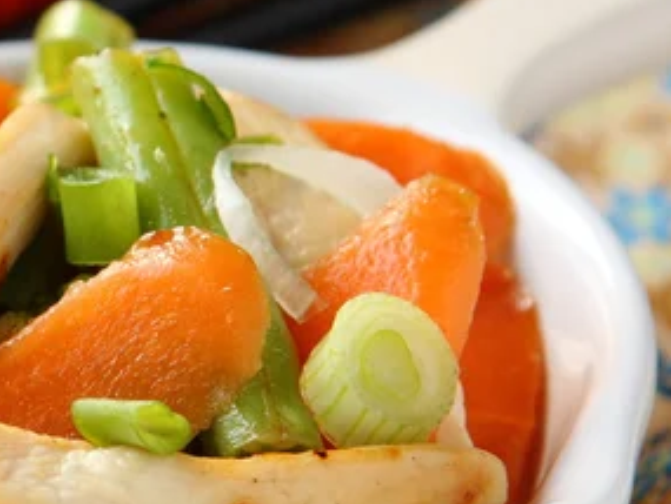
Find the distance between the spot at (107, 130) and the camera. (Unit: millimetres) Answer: Looks like 427 mm.
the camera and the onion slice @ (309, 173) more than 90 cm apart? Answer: No.
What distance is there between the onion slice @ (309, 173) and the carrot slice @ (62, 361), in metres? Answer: Roughly 0.046 m in a straight line.
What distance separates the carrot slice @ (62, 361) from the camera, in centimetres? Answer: 39.9 cm from the camera.
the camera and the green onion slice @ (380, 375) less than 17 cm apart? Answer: No.
